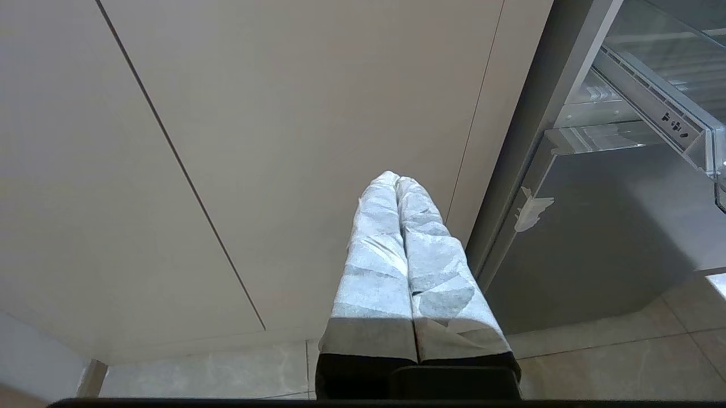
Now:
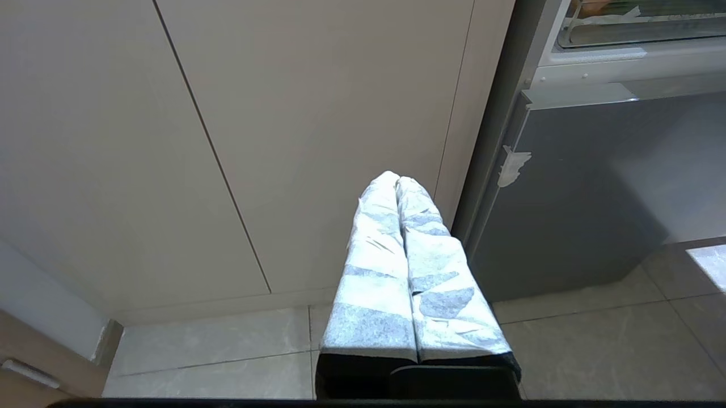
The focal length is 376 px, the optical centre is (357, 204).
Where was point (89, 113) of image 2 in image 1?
[51, 161]
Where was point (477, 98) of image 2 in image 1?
[493, 136]
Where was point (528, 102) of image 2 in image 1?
[554, 146]
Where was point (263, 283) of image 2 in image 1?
[257, 321]
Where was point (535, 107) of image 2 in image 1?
[561, 152]
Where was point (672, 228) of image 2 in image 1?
[698, 263]
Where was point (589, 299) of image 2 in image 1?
[604, 332]
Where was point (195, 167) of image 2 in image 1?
[177, 213]
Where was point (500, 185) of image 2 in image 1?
[517, 229]
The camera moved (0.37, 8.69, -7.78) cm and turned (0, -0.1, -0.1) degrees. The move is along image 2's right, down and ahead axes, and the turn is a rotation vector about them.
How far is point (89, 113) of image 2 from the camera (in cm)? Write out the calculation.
Match in image 1: (51, 161)
Lens distortion: small
Without the rotation = (51, 161) rotated by (0, 0.1, 0.1) degrees = (52, 161)
Shift in y = 161 - 113 = 48 px
Pixels from centre = 161 - 204 = -43 px
Depth = (focal length * move down - pixels from centre * move ahead) / shift = (376 * 8.69 - (-43) * (-7.78)) / 48 = (3267.44 - 334.54) / 48 = 2932.9 / 48 = 61.1 cm
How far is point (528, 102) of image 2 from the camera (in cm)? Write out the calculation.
Match in image 1: (554, 146)
Lens distortion: small
Without the rotation = (554, 146) rotated by (0, 0.1, 0.1) degrees = (555, 146)
Shift in y = 146 - 102 = 44 px
Pixels from centre = 146 - 204 = -58 px
Depth = (focal length * move down - pixels from centre * move ahead) / shift = (376 * 8.69 - (-58) * (-7.78)) / 44 = (3267.44 - 451.24) / 44 = 2816.2 / 44 = 64.0 cm
